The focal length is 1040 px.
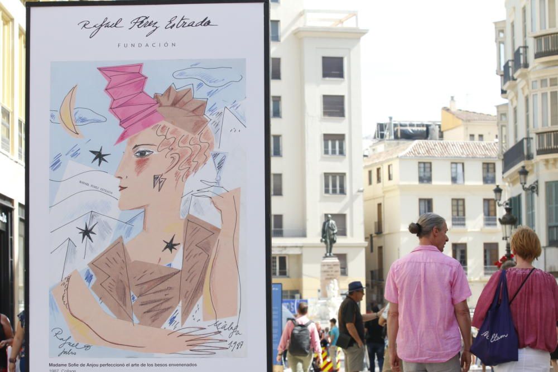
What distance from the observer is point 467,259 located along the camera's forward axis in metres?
76.2

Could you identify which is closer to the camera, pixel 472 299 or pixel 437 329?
pixel 437 329

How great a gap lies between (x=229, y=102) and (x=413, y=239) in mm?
69517

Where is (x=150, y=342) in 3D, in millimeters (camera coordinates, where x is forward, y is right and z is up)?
(5965, -733, -894)

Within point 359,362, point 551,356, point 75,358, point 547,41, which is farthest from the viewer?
point 547,41

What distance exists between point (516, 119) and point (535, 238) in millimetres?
35000

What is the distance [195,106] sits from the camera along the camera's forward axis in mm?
6156

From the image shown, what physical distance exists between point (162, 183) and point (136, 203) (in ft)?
0.62

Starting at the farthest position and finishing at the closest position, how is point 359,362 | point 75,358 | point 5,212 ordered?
point 5,212 > point 359,362 > point 75,358

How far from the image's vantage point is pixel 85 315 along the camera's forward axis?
6.04 meters

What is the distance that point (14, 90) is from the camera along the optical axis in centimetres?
1803

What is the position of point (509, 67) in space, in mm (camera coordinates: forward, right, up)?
(42000, 9273, 4766)

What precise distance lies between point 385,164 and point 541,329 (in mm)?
72550

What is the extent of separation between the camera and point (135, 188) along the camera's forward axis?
6.05 m

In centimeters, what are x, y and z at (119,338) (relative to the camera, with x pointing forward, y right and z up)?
(597, -91, -88)

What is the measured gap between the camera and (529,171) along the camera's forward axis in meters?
38.1

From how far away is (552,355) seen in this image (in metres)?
9.08

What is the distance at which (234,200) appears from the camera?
19.9 feet

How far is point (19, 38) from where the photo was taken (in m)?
18.5

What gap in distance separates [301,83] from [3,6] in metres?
50.9

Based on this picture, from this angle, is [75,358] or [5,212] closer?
[75,358]

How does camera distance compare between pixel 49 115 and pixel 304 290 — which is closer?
pixel 49 115

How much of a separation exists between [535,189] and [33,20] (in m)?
30.6
